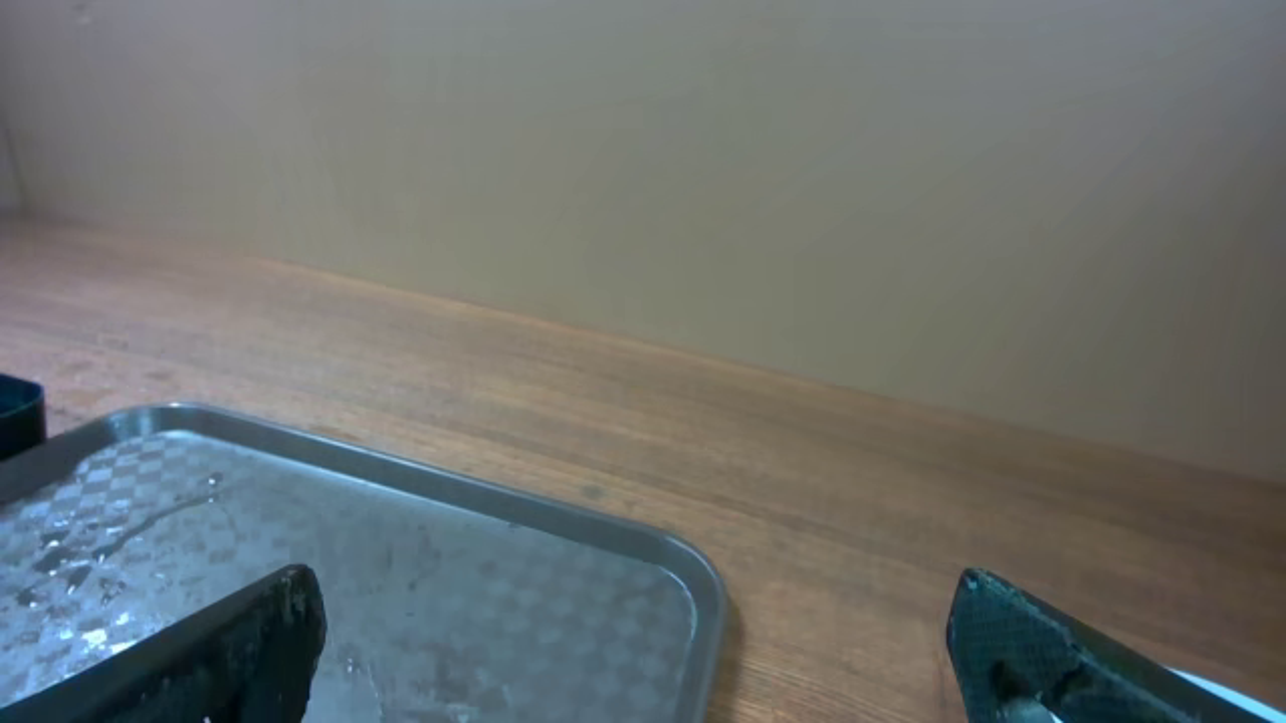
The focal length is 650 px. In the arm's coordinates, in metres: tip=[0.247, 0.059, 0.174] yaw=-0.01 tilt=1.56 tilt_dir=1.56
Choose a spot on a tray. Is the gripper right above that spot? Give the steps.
Tray: pixel (525, 609)
Where the gripper would land: below the image
Error right in the image: about -0.038 m
Error up in the image: about 0.173 m
Image right, in the arm's axes = (cos(yaw), sin(yaw)) = (cos(-0.01), sin(-0.01)) = (1.000, -0.010)
Image up, in the arm's axes = (-sin(yaw), cos(yaw)) = (0.010, 1.000)
Move = error right * image right + error up * image up = -0.038 * (1.000, -0.010) + 0.173 * (0.010, 1.000) = (-0.036, 0.173) m
Goal = tip + move = (0.247, 0.059) + (-0.036, 0.173) = (0.211, 0.232) m
Distance to move = sqrt((-0.036)^2 + 0.173^2) = 0.177 m
Lined up (within 0.02 m)? 0.177 >= 0.02, so no
